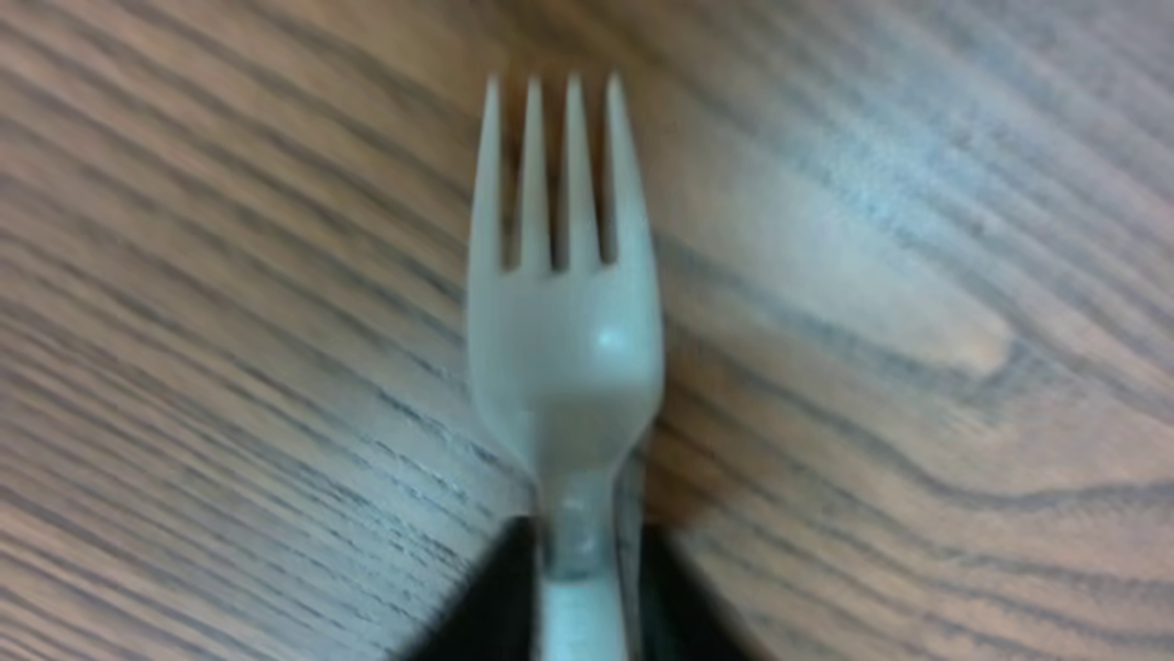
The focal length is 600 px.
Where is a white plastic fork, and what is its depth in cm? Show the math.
Location: (564, 322)
Endpoints: (470, 368), (663, 368)
Apparent span = 663 - 470 = 193 px
True span ≈ 2.9 cm
Depth = focal length · true span / apparent span = 600 · 2.9 / 193 = 9.0 cm
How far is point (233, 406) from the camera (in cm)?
10.1
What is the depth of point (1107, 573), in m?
0.097
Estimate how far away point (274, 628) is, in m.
0.117
